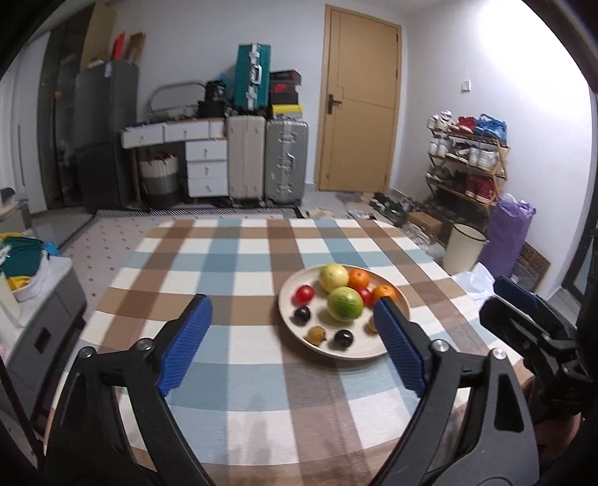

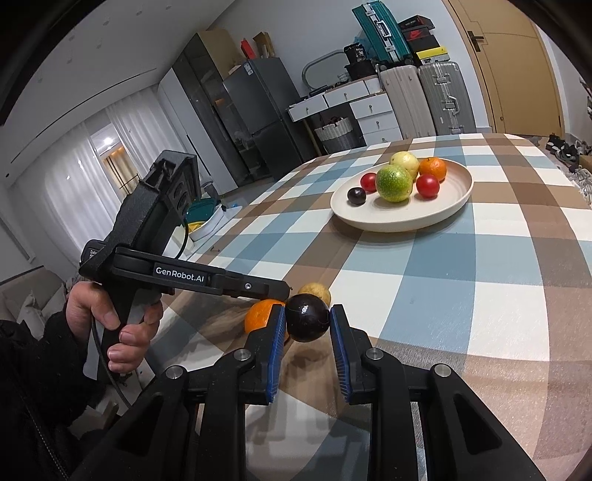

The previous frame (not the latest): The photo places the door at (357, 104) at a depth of 251 cm.
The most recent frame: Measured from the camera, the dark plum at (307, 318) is 12 cm away.
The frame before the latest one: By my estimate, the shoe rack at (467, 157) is 140 cm from the camera.
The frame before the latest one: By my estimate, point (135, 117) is 188 cm from the camera.
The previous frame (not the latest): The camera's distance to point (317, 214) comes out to 221 cm.
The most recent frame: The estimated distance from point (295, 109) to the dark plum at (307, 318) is 241 cm.
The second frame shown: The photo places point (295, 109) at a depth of 198 cm.
